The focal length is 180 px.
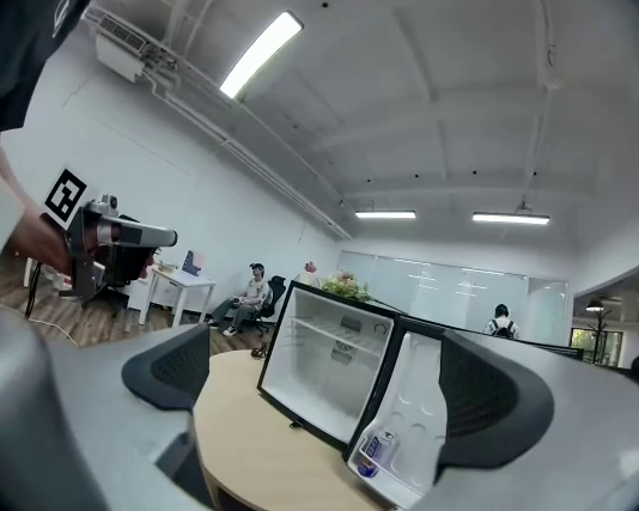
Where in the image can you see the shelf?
(336, 330)

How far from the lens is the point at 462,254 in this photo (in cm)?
357.5

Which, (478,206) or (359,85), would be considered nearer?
(359,85)

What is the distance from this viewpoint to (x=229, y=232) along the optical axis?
3106mm

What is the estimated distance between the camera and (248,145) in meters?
2.874

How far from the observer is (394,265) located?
14.543 ft

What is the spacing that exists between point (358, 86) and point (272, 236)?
123.65 inches

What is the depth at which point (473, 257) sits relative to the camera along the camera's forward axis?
3.401 metres

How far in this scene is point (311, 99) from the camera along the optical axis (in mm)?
2380

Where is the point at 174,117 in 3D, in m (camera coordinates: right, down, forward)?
(-2.396, -2.224, 2.017)

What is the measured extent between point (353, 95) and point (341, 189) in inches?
101.30

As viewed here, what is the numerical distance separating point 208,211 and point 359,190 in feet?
11.145

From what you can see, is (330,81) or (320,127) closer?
(330,81)

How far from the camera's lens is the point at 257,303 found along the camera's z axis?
323.8cm

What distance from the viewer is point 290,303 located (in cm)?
66.9

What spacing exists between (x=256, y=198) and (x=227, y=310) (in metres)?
2.204

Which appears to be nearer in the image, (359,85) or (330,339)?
(330,339)

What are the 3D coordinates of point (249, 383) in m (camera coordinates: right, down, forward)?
(-0.304, 0.561, 0.673)
